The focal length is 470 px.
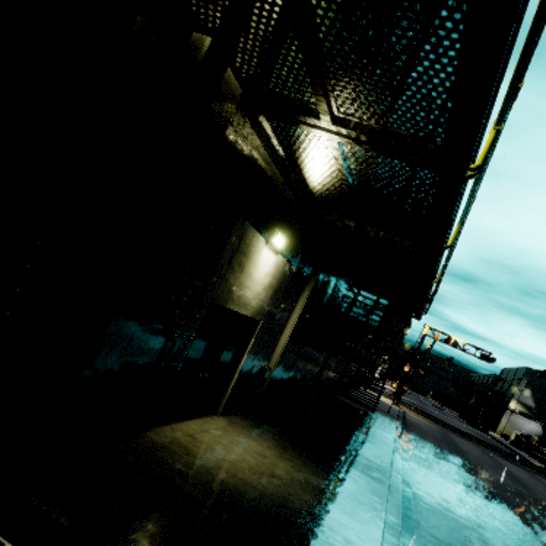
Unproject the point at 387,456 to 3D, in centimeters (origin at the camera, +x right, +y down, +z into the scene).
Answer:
(384, 617, 1481)

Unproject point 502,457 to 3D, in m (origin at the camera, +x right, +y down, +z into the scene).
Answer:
(20.59, 16.67, 39.60)

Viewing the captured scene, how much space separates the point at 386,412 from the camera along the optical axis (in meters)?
30.1

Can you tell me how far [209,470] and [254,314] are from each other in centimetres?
376

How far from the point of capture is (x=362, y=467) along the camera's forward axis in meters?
11.6

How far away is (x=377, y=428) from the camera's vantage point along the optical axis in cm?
2039

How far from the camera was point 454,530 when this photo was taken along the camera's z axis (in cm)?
1056

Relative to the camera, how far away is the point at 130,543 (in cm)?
426

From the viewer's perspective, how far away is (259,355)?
37.3 ft

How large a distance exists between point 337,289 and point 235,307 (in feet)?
27.8

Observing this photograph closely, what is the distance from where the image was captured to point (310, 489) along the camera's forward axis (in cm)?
812

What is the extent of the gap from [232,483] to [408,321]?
11838 mm

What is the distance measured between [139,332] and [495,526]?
1268 centimetres

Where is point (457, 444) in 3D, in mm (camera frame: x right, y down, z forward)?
(13910, 13038, 33459)

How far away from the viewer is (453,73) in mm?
4060

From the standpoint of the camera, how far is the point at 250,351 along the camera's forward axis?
10626 mm
